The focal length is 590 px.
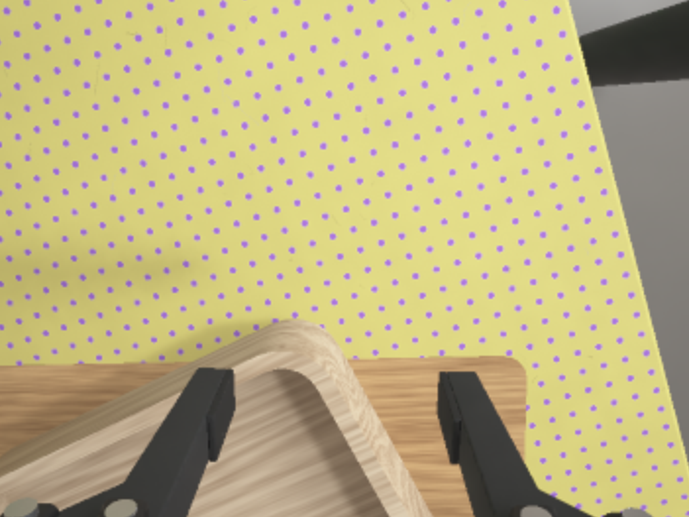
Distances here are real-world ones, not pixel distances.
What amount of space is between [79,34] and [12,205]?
0.081 metres

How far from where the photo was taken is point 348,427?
0.782 ft

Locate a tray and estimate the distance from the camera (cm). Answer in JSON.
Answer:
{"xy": [262, 484], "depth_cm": 28.5}

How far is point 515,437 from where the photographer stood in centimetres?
27.5

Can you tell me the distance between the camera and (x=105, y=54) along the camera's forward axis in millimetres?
241

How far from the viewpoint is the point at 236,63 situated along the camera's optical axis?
23.9 centimetres

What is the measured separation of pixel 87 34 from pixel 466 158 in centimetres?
16.4

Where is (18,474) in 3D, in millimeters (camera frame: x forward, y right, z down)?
(252, -138, 91)

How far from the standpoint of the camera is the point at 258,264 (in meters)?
0.261

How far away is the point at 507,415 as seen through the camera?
0.895 ft

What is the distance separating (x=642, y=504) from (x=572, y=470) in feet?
0.124

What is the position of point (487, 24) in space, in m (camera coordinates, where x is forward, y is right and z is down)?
(0.231, 0.057, -0.093)

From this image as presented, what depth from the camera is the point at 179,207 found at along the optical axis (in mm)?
256

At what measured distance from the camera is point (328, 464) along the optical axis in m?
0.280
